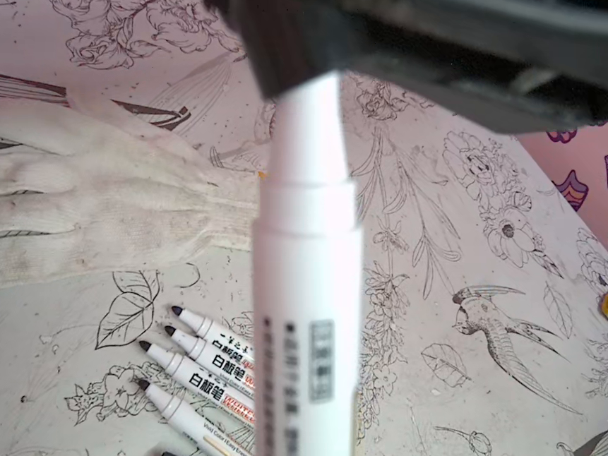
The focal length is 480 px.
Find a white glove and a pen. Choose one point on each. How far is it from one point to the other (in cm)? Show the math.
White glove: pixel (126, 202), depth ≈ 30.9 cm
Pen: pixel (306, 231), depth ≈ 5.3 cm
Difference across the image ≈ 11.6 cm
Depth difference = 30.9 - 5.3 = 25.6 cm
Total distance = sqrt(difference across the image^2 + depth difference^2) = sqrt(11.6^2 + 25.6^2) = 28.1 cm
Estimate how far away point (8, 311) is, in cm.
25.2
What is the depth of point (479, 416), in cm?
37.9
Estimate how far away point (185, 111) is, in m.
0.383
